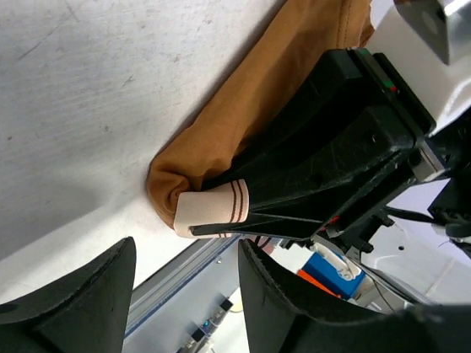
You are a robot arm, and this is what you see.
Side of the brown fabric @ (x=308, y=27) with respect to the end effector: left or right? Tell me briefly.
Right, as far as I can tell.
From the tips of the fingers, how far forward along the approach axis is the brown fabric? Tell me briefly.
104 mm in the pointing direction.
